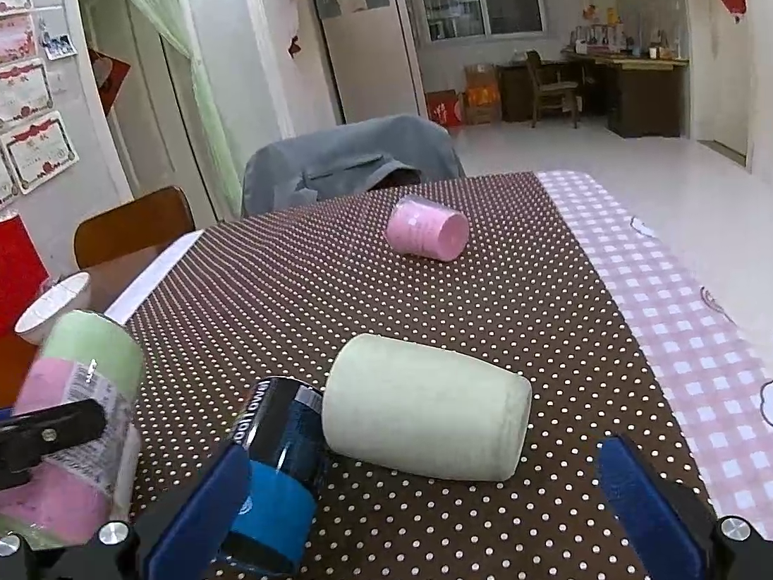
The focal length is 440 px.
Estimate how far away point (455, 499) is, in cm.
23.8
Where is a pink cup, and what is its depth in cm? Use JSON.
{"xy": [424, 227], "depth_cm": 44.4}
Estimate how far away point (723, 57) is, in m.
2.476
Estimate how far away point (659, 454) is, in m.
0.228
